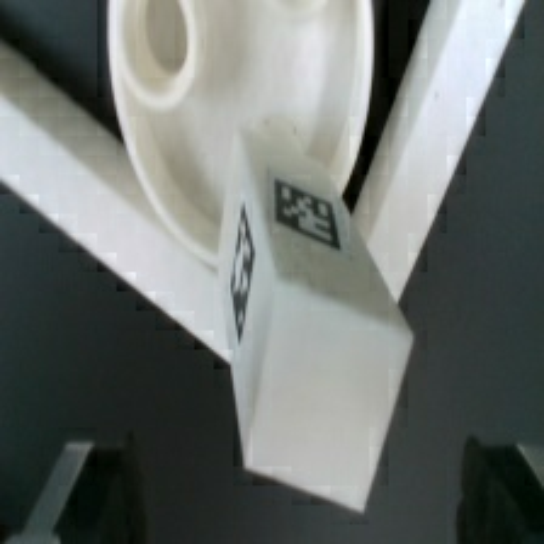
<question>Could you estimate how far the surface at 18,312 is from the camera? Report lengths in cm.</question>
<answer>21.0 cm</answer>
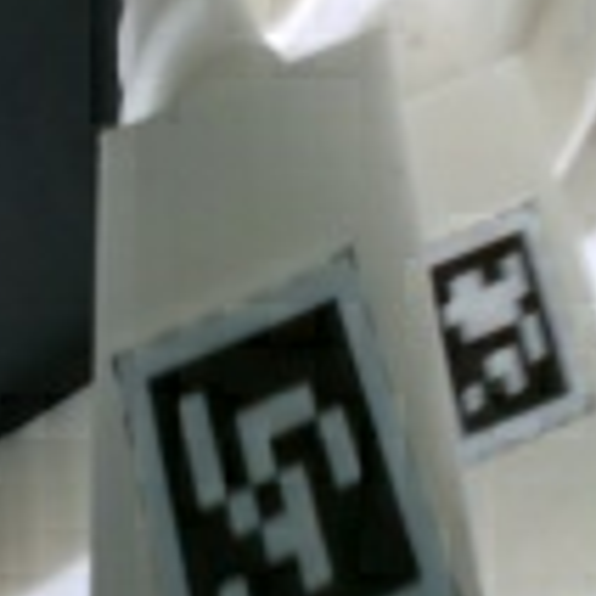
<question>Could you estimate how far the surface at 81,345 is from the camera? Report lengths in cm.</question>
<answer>20.6 cm</answer>
